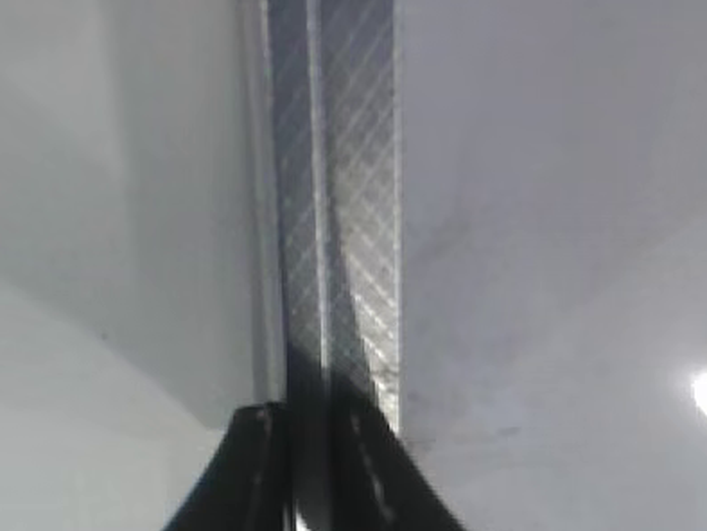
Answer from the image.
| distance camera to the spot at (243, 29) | 10.5 cm |
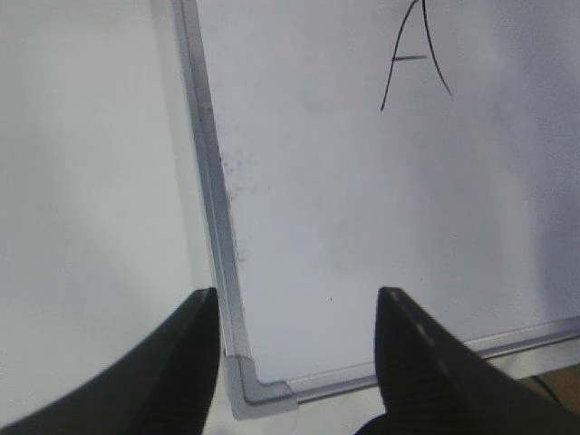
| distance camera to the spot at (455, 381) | 7.5 cm |
